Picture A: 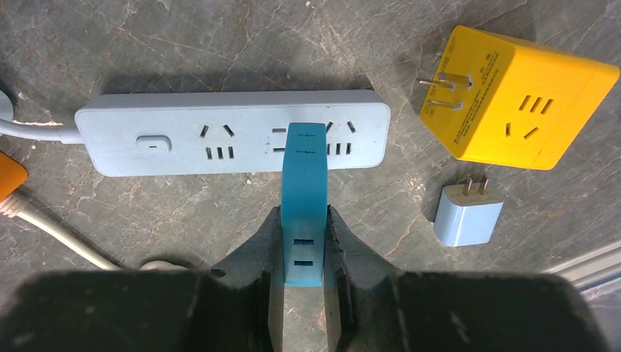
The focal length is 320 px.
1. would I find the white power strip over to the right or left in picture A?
left
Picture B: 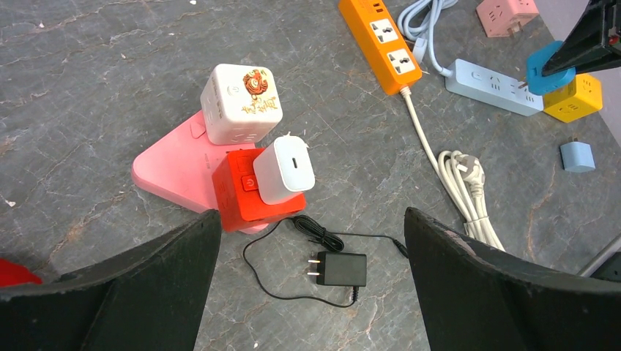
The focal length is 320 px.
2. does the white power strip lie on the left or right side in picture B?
right
